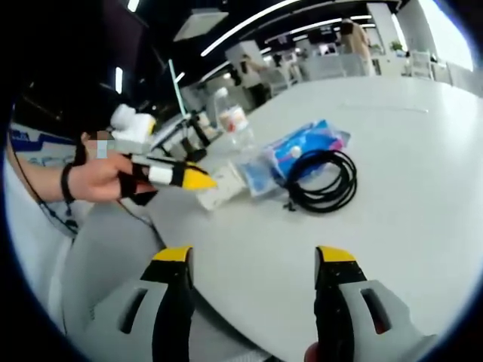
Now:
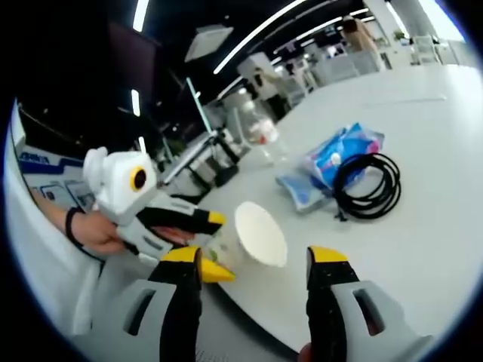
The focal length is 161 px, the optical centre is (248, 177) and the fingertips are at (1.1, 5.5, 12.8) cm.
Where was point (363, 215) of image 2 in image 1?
[313, 208]
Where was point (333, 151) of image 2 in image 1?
[294, 144]
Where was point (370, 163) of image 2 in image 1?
[329, 159]
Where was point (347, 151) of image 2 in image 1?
[309, 146]
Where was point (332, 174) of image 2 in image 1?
[289, 166]
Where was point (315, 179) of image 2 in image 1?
[273, 169]
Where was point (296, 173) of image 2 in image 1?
[257, 161]
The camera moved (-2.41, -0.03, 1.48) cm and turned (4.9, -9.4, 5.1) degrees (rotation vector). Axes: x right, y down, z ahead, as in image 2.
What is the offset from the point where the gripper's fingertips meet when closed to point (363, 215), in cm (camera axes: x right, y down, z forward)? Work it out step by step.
Same point in image 1: (313, 208)
Lens distortion: too large to triangulate
Estimated depth ≈ 15.4 cm
Right of the camera ≈ 13.9 cm
Down from the camera ≈ 4.6 cm
From the fingertips = (right, down, depth) - fingertips = (13.9, 4.6, 15.4) - (1.1, 5.5, 12.8) = (12.8, -0.9, 2.6) cm
Would closing now pinch that exact spot? no
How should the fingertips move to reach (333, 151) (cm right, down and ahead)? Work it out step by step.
Same point in image 1: (294, 144)
Lens distortion: too large to triangulate
Estimated depth ≈ 23.7 cm
Right of the camera ≈ 14.2 cm
Down from the camera ≈ -4.3 cm
From the fingertips = (right, down, depth) - fingertips = (14.2, -4.3, 23.7) - (1.1, 5.5, 12.8) = (13.1, -9.8, 10.9) cm
Would closing now pinch that exact spot? no
